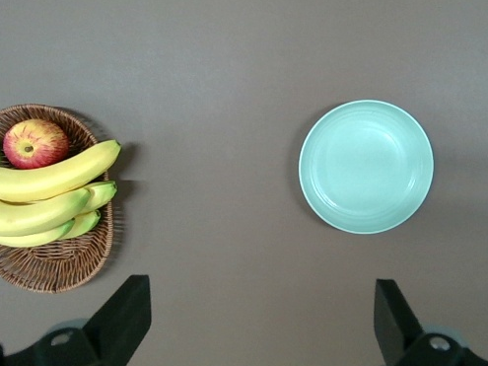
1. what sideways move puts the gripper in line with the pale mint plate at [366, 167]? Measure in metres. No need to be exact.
0.13 m right
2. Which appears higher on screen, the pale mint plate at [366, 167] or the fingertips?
the pale mint plate at [366, 167]
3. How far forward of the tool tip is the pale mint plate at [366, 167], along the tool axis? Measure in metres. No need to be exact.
0.42 m
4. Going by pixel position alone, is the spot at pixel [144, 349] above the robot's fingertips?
no
